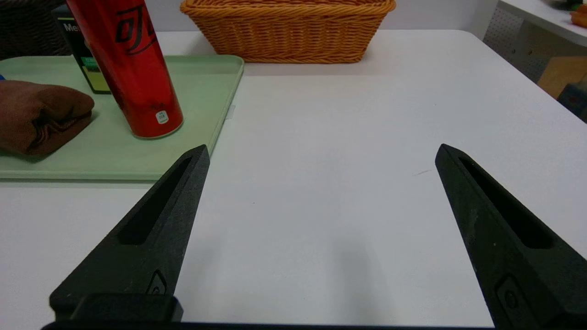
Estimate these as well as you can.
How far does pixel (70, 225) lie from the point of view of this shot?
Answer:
0.232 metres
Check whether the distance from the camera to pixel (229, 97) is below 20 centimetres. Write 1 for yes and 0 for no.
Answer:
0
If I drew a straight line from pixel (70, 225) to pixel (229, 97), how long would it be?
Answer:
0.208 metres
